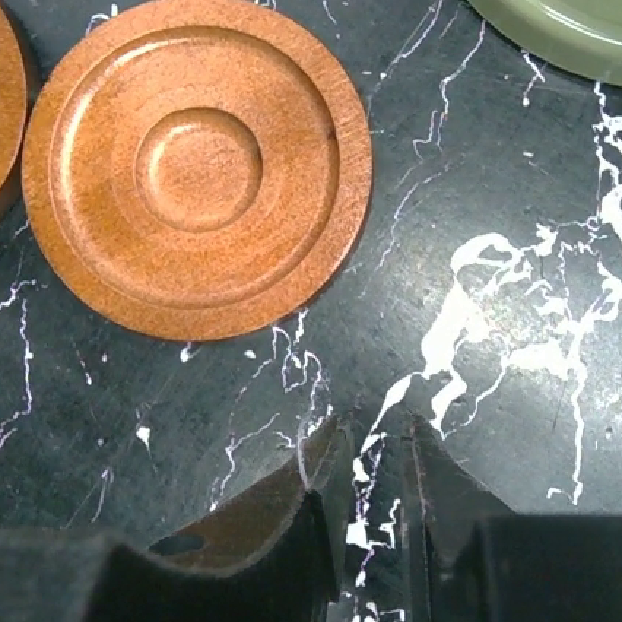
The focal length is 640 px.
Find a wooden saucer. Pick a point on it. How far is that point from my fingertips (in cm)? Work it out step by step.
Where the fingertips would meet: at (372, 429), depth ≈ 14.9 cm
Wooden saucer: at (196, 164), depth ≈ 20.2 cm
Ahead = object depth − fingertip depth = 20.2 − 14.9 = 5.3 cm
Right of the fingertips ≈ -5.9 cm
Down from the fingertips ≈ -7.8 cm
Straight-line distance = √(ahead² + right² + down²) = √(5.3² + (-5.9)² + (-7.8)²) = 11.1 cm
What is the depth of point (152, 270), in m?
0.199
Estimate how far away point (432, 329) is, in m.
0.206
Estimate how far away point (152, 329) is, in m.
0.197
